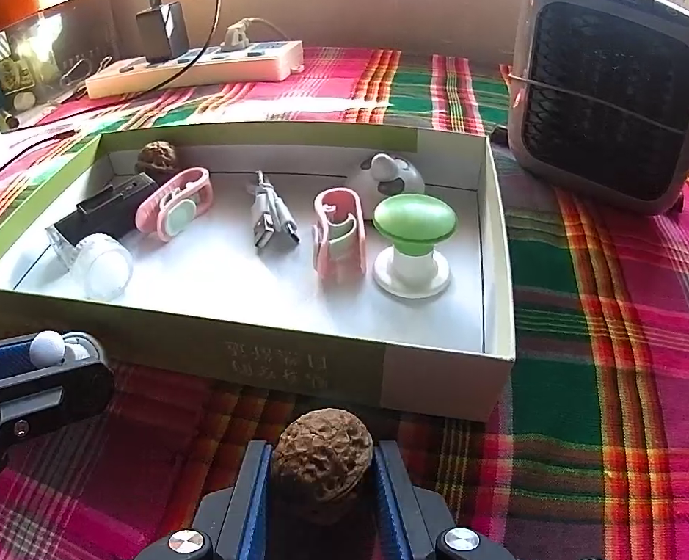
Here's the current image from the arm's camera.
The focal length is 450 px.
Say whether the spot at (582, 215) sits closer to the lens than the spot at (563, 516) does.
No.

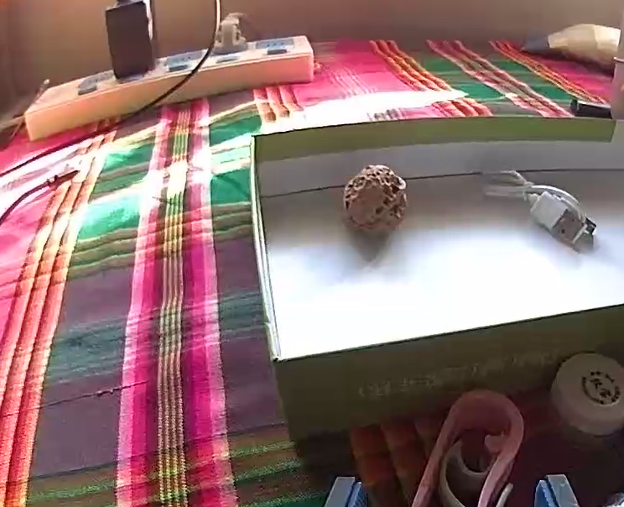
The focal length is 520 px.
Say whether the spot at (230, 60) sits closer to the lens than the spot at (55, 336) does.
No.

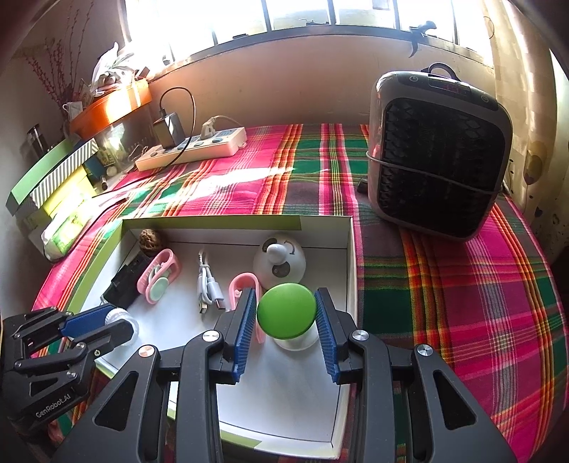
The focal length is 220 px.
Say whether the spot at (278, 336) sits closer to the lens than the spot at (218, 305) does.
Yes.

